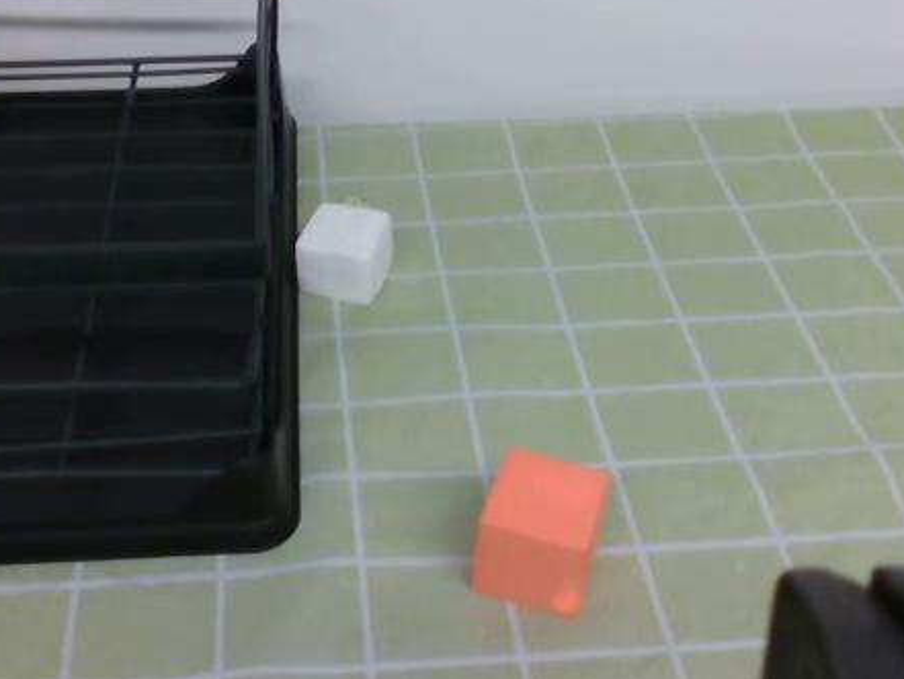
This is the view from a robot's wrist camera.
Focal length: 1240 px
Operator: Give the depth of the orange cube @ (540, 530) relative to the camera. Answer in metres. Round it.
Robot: ~0.39 metres
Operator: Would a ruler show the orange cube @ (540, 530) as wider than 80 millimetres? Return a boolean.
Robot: False
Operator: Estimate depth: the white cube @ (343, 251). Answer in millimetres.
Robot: ~506 millimetres
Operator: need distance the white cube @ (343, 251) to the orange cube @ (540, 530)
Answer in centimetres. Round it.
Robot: ~17 centimetres
